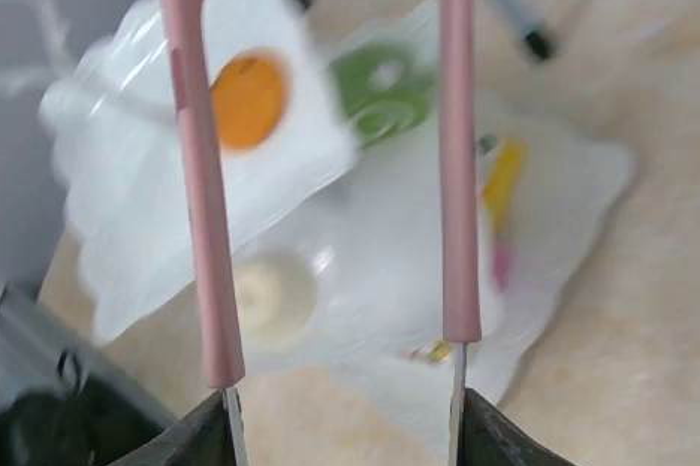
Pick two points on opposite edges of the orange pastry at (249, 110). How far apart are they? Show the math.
Physical size ≈ 4.1 cm
Opposite edges: (249, 51), (249, 148)
Size in the image = 148 - 51 = 97 px
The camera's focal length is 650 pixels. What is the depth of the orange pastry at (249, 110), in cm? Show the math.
Distance from the camera = focal length · physical size / size in the image = 650 · 4.1 / 97 = 27.5 cm
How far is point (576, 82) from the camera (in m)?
0.460
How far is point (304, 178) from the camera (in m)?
0.247
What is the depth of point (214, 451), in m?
0.112
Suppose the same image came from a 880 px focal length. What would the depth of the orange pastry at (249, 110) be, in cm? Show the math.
Distance from the camera = focal length · physical size / size in the image = 880 · 4.1 / 97 = 37.2 cm
